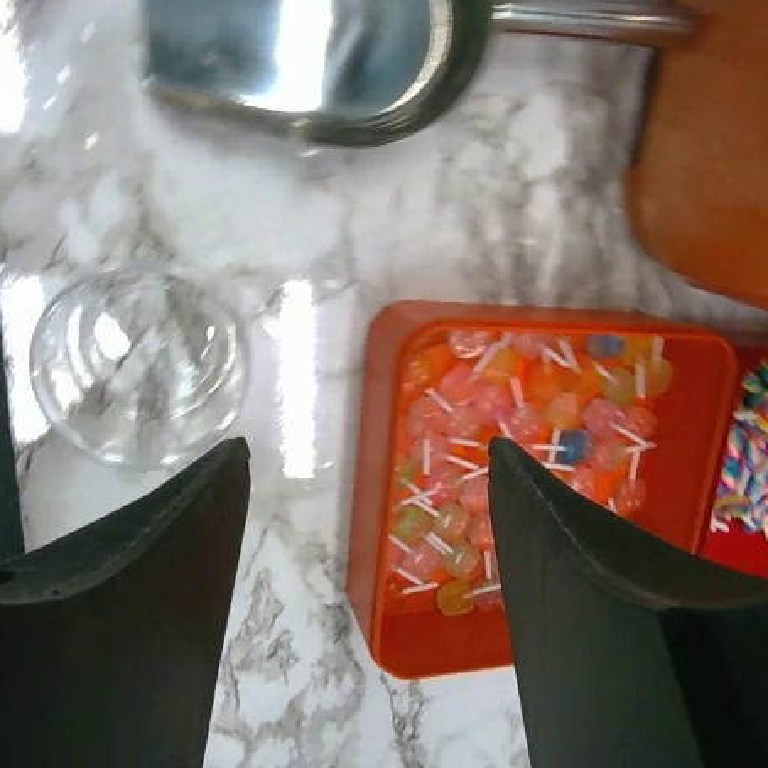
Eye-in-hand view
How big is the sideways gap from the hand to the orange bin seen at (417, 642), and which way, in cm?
Right by 1.9 cm.
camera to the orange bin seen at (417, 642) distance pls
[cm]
35.9 cm.
